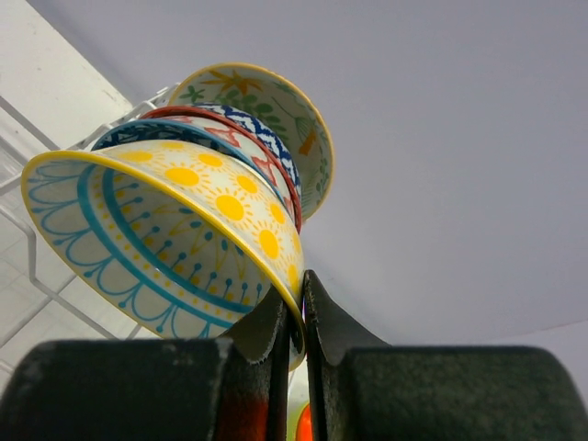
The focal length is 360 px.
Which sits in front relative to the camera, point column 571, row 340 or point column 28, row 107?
point column 28, row 107
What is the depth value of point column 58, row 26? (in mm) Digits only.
527
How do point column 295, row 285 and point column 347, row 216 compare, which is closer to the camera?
point column 295, row 285
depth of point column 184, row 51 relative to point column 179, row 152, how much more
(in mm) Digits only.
382
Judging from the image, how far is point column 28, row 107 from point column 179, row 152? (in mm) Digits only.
453
